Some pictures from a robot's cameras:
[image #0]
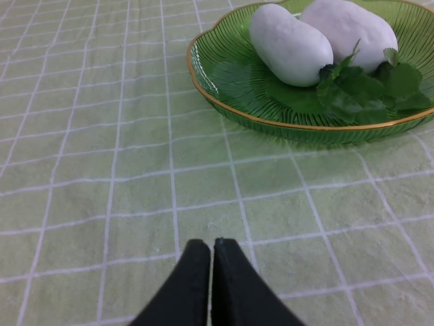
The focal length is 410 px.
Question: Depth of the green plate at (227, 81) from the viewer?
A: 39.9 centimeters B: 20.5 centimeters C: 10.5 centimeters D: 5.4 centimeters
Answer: A

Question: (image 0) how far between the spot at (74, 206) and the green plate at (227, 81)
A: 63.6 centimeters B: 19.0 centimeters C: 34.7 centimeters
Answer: B

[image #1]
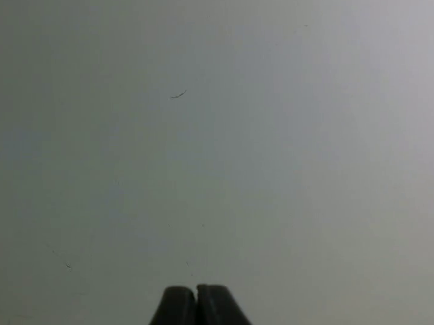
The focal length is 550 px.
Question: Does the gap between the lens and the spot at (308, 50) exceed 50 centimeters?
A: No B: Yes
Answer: B

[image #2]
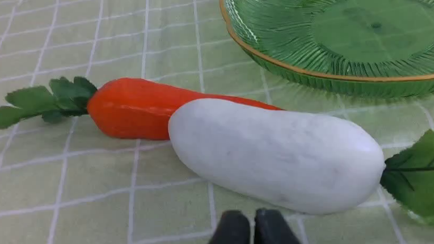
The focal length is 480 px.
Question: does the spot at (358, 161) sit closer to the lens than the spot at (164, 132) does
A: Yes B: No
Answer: A

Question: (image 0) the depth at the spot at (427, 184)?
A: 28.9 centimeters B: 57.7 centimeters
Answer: A

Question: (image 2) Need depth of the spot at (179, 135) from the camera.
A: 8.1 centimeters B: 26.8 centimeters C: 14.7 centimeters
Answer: B

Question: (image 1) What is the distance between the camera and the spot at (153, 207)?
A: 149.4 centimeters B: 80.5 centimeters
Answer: B

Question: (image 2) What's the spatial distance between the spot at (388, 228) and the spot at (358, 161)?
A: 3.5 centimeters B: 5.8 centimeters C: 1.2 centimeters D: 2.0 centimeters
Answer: B

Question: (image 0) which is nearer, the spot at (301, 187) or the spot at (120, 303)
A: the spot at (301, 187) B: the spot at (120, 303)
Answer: B

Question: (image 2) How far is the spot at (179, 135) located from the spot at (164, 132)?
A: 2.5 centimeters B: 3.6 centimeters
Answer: B

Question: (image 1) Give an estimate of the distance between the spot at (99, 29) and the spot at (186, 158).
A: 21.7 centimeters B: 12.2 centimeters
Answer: A

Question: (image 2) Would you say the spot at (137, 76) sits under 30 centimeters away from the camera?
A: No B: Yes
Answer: A

